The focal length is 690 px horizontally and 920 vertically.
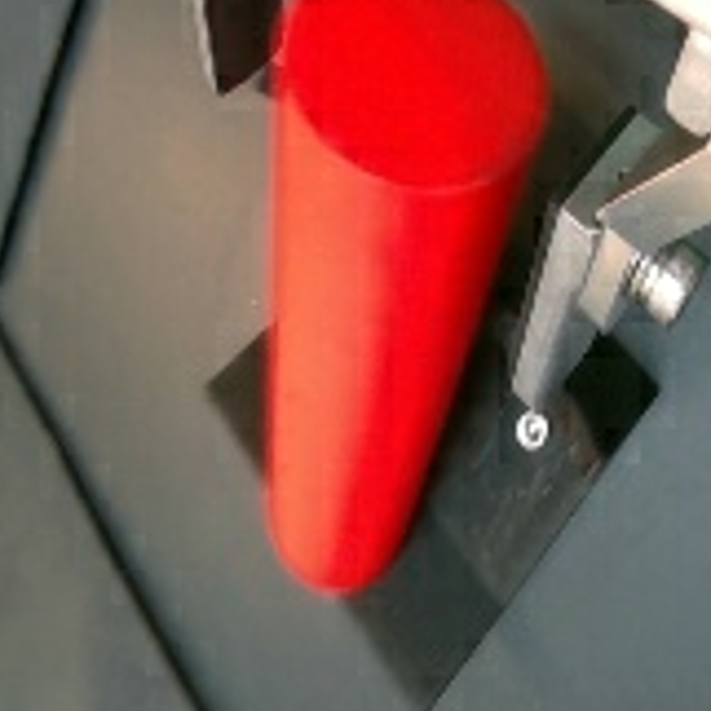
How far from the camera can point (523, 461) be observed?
233mm

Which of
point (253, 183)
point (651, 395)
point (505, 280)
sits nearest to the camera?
point (651, 395)

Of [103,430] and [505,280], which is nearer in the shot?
[505,280]

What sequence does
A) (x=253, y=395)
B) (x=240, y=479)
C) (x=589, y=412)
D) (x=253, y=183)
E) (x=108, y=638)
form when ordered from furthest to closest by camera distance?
(x=108, y=638)
(x=240, y=479)
(x=253, y=183)
(x=253, y=395)
(x=589, y=412)

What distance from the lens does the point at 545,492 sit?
230 mm

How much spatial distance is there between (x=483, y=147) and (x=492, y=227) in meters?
0.013

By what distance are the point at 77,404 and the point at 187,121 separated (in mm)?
139

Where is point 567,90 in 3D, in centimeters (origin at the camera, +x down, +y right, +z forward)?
(-6.4, 6.8, 22.0)

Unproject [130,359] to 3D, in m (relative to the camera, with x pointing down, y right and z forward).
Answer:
(0.002, -0.113, 0.343)

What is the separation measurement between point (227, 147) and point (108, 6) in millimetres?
94

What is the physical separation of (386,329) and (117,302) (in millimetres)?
243

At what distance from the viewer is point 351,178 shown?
0.115 metres

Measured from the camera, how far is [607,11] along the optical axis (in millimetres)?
212

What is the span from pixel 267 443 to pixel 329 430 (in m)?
0.095

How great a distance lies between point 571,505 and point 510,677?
0.058 metres

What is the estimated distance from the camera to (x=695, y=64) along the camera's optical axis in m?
0.101

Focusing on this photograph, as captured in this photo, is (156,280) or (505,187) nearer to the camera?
(505,187)

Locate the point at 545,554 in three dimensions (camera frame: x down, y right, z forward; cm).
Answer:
(5.0, 6.4, 23.4)

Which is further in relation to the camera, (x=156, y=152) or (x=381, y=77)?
(x=156, y=152)

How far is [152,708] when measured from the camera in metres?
0.329

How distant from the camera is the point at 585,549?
9.12 inches

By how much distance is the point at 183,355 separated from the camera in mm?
323

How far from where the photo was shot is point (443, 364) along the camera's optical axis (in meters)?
0.153
